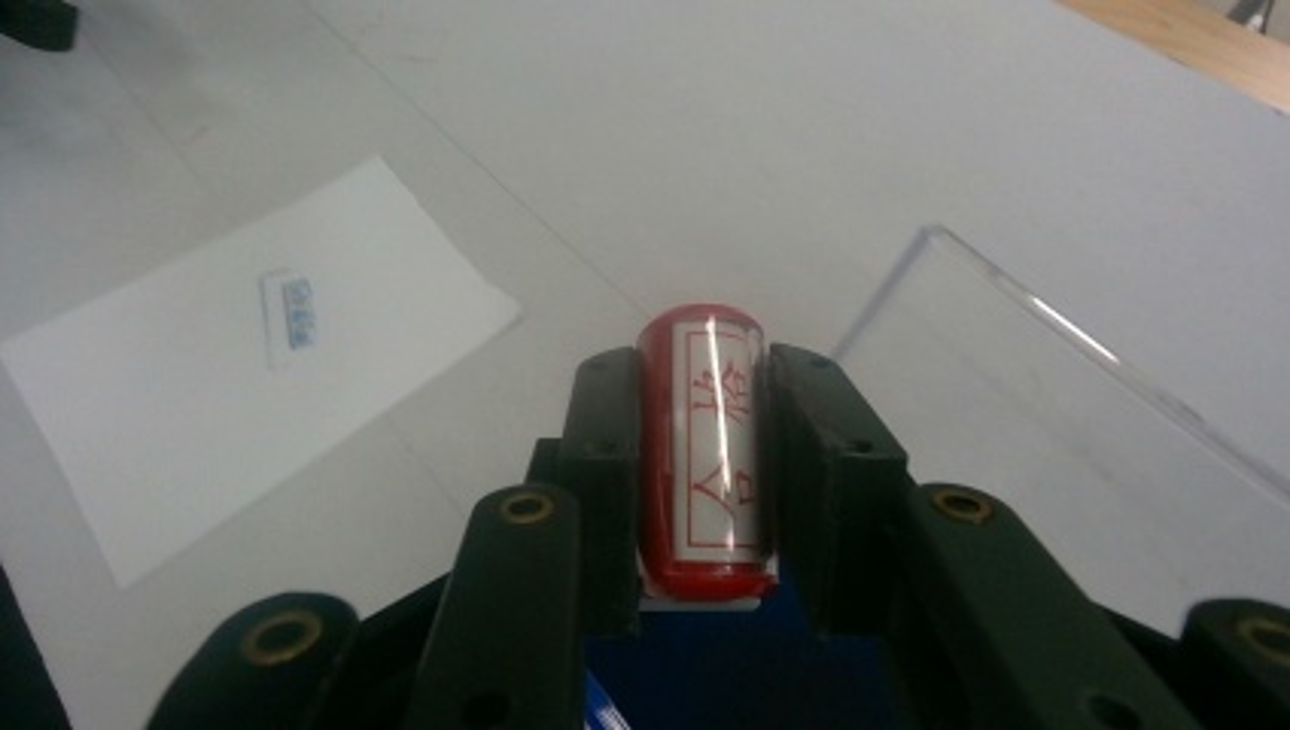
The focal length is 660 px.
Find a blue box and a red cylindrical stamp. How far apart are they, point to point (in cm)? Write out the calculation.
Blue box: pixel (716, 676), depth ≈ 16.6 cm
Red cylindrical stamp: pixel (701, 457), depth ≈ 9.0 cm
Difference across the image ≈ 6.7 cm
Depth difference = 16.6 - 9.0 = 7.6 cm
Distance = sqrt(difference across the image^2 + depth difference^2) = sqrt(6.7^2 + 7.6^2) = 10.1 cm
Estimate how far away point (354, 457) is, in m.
0.209
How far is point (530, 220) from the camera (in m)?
0.262
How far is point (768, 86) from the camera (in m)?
0.308
